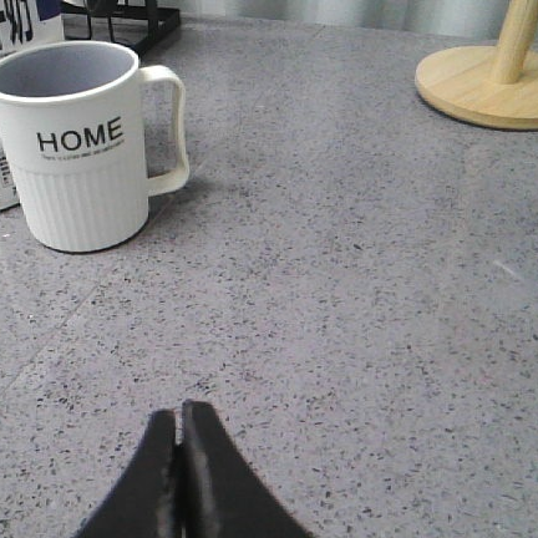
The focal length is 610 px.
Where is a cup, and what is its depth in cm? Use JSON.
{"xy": [66, 100], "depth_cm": 28.0}
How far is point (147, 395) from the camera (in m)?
0.27
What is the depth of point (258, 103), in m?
0.50
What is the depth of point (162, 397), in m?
0.27
